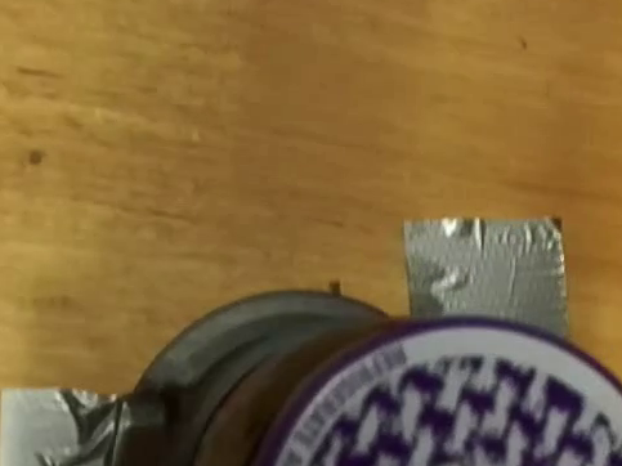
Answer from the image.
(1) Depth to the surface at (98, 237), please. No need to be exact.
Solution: 0.26 m
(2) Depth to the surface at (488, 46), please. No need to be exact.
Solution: 0.29 m
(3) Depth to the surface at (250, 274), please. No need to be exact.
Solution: 0.27 m
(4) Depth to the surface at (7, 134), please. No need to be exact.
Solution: 0.26 m
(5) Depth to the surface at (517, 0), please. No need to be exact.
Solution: 0.29 m
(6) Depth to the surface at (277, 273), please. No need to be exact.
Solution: 0.27 m
